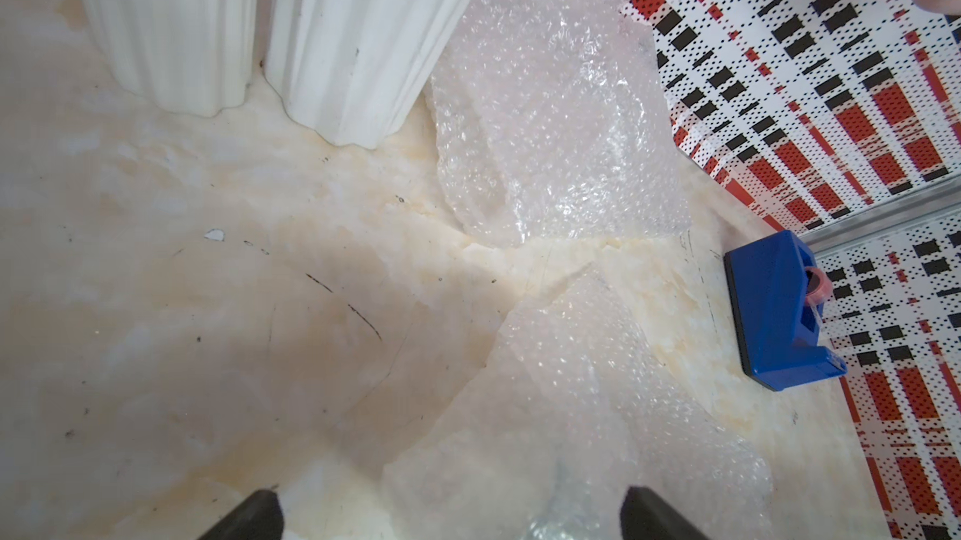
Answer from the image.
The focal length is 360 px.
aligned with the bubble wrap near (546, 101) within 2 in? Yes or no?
No.
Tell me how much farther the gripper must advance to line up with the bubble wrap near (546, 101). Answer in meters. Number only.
0.184
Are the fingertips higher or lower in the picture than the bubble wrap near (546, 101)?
Lower.
